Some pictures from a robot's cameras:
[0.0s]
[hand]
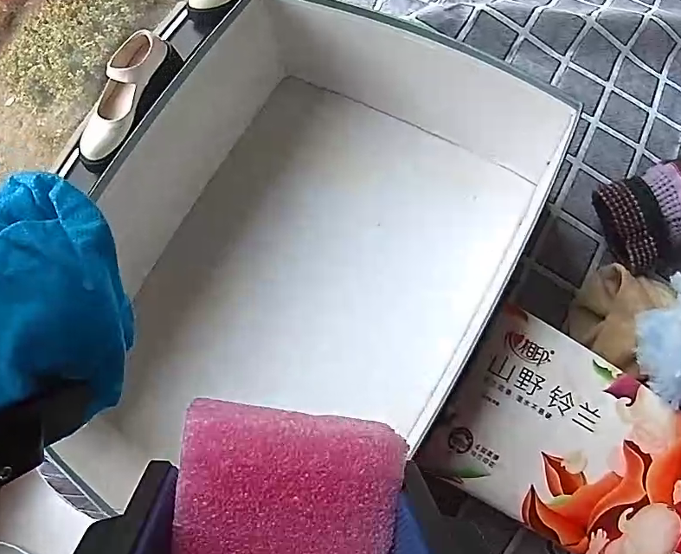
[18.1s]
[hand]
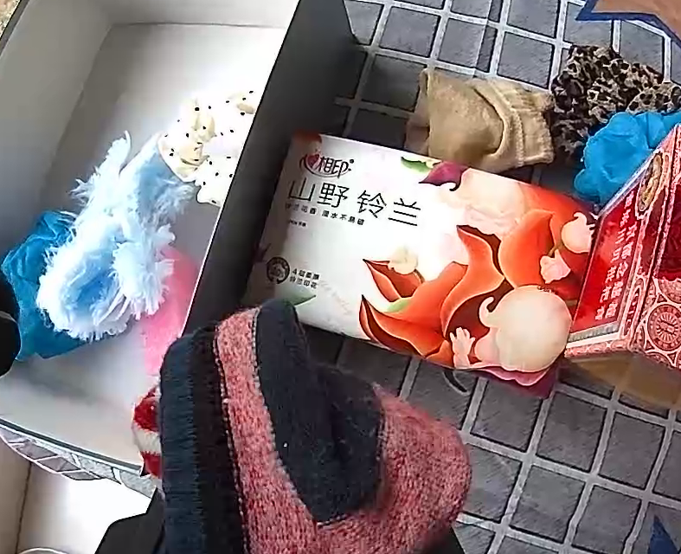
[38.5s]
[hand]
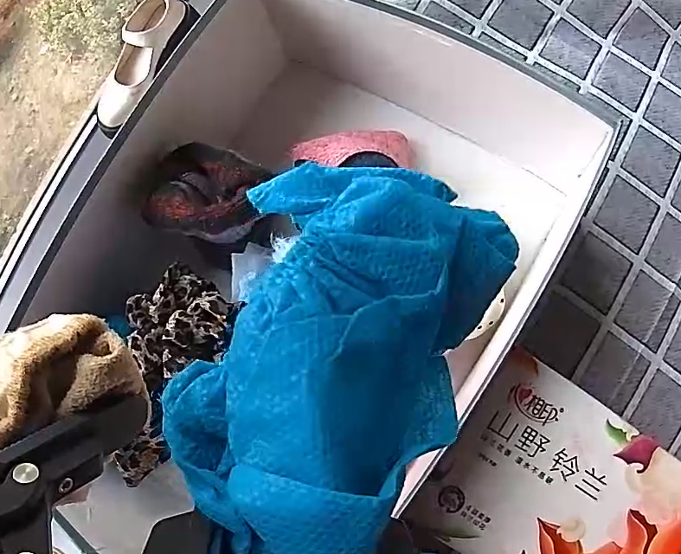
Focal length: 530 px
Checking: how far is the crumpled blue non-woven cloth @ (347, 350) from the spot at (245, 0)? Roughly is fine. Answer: roughly 0.25m
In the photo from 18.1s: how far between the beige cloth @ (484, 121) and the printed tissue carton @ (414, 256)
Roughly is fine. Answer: 0.09m or so.
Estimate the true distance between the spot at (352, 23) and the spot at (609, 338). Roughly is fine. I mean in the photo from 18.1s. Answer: Close to 0.27m.
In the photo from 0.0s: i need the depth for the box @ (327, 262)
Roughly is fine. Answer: Somewhere near 0.33m.
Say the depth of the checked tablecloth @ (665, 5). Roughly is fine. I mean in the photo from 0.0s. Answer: 0.37m.
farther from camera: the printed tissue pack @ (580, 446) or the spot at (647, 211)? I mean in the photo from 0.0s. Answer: The spot at (647, 211) is further away.
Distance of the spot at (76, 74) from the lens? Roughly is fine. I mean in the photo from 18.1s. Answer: Approximately 0.35m.
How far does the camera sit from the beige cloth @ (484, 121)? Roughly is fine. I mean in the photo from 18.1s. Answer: Estimated at 0.26m.
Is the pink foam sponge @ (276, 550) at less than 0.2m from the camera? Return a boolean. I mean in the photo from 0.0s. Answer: true
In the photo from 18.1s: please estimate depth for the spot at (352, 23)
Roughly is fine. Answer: Looks like 0.33m.
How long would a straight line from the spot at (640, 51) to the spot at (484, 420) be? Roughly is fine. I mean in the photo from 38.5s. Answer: Just about 0.27m.
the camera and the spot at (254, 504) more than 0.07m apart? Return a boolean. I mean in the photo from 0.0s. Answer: true
